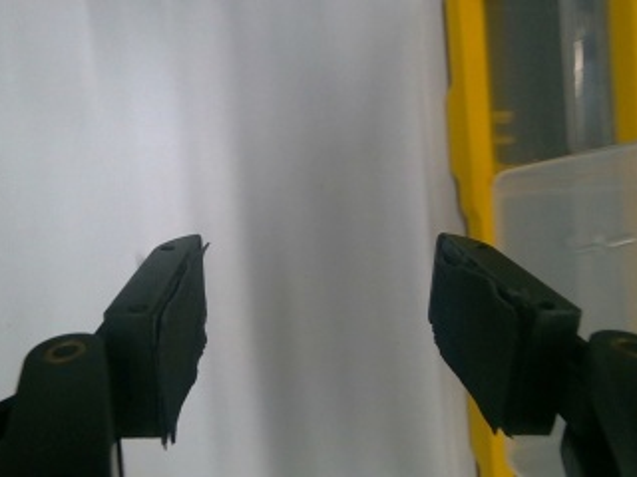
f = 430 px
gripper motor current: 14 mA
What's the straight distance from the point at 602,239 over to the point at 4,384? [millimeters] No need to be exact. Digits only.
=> 307
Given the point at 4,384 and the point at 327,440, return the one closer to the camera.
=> point at 4,384
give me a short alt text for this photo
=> open black gripper jaws above a pale surface beside a yellow and clear plastic object.
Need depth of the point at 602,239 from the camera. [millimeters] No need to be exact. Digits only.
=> 202
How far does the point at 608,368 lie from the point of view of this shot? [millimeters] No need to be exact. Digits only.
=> 64
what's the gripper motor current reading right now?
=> 14 mA
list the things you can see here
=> two black gripper jaws, a pale grey-white surface, and a yellow frame with see-through plastic parts.
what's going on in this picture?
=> a gripper's two dark jaws are open over a plain whitish surface, with a yellow-framed thing with clear plastic parts off to the right.
